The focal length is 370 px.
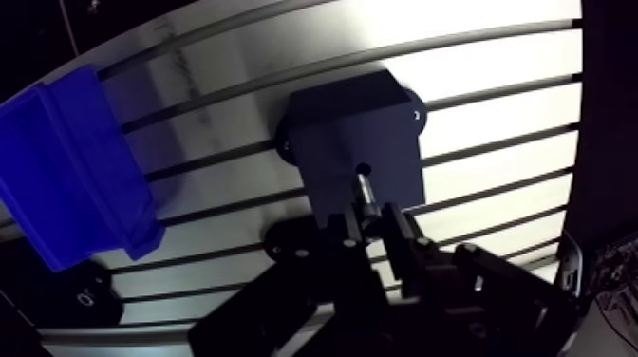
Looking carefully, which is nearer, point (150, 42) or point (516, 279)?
point (516, 279)

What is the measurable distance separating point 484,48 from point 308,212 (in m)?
0.205

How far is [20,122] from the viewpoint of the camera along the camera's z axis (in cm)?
24.8

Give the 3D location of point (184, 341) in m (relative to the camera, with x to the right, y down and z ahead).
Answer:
(-0.157, 0.207, 0.424)

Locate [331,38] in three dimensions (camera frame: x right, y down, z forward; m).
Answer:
(0.019, -0.101, 0.242)

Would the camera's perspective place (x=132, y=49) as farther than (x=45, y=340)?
No

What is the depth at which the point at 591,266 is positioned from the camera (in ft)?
5.716

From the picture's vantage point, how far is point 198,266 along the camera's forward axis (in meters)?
0.361

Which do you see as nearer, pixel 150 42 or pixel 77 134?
pixel 77 134

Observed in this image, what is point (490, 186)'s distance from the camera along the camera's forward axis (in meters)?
0.312

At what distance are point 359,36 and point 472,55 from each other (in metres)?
0.090

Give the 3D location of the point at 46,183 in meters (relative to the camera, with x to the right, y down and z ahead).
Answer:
(-0.241, 0.001, 0.277)

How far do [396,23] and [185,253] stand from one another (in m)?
0.288

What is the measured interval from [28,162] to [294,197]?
247mm

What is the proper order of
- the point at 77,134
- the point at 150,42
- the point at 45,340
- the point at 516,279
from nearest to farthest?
the point at 516,279 < the point at 77,134 < the point at 150,42 < the point at 45,340

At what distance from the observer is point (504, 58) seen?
24.6 centimetres

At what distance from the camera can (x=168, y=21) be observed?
232 mm

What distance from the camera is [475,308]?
89 mm

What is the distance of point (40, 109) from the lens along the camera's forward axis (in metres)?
0.258

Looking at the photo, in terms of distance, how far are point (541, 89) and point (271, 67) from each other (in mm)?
229

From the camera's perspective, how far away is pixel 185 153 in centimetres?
29.0

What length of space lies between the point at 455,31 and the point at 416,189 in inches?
4.85

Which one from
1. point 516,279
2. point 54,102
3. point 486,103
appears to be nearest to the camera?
point 516,279
